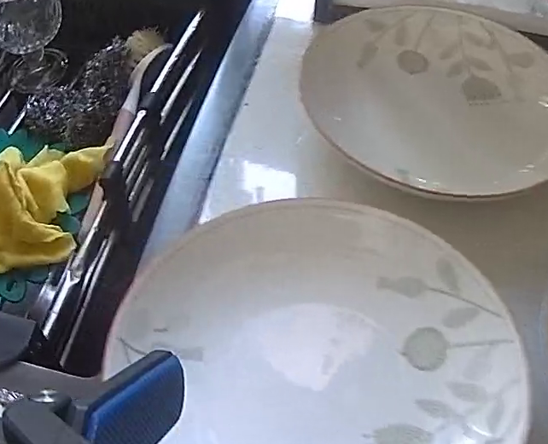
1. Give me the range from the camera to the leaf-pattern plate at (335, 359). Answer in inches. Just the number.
11.9
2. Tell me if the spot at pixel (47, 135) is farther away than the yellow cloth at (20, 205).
Yes.
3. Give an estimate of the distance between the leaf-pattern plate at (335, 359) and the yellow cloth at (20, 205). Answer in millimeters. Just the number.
251
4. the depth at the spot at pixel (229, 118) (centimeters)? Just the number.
41.3
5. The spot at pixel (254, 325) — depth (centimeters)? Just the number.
31.5
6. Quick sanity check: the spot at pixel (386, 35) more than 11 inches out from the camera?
Yes.
